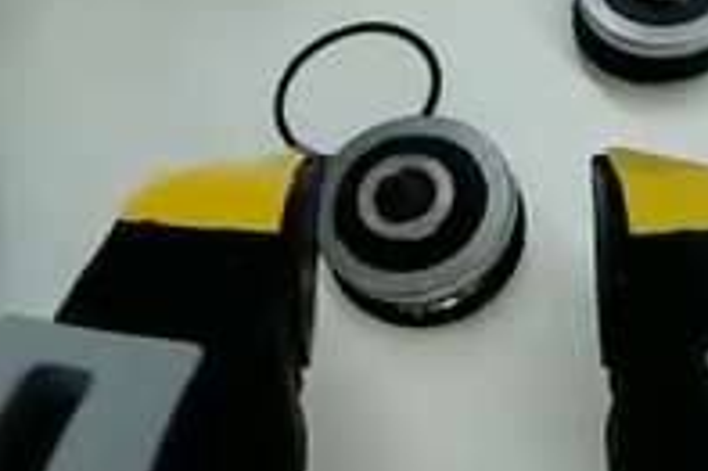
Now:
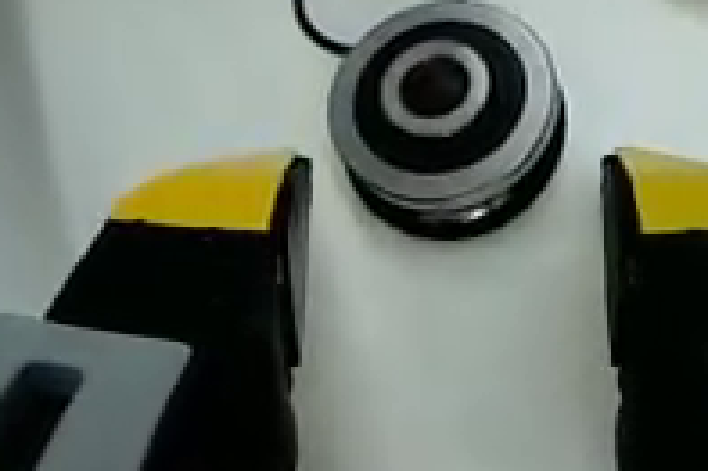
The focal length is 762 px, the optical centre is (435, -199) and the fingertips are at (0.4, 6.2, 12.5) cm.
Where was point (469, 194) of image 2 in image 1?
[441, 287]
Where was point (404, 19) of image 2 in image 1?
[376, 134]
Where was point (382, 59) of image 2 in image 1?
[358, 171]
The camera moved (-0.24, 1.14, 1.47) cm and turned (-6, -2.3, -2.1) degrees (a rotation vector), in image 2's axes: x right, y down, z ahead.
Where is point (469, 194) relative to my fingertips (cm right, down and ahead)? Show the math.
Match in image 1: (441, 287)
Lens distortion: too large to triangulate
Depth: about 11.0 cm
Right of the camera: about 0.5 cm
Down from the camera: about 6.3 cm
Offset = (right, down, depth) - fingertips = (0.5, 6.3, 11.0) - (0.4, 6.2, 12.5) = (0.1, 0.1, -1.5) cm
Between the fingers? yes
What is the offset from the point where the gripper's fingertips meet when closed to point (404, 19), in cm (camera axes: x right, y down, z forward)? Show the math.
Match in image 1: (376, 134)
Lens distortion: too large to triangulate
Depth: about 13.8 cm
Right of the camera: about -0.6 cm
Down from the camera: about 4.1 cm
Offset = (right, down, depth) - fingertips = (-0.6, 4.1, 13.8) - (0.4, 6.2, 12.5) = (-1.0, -2.1, 1.3) cm
Between the fingers? no
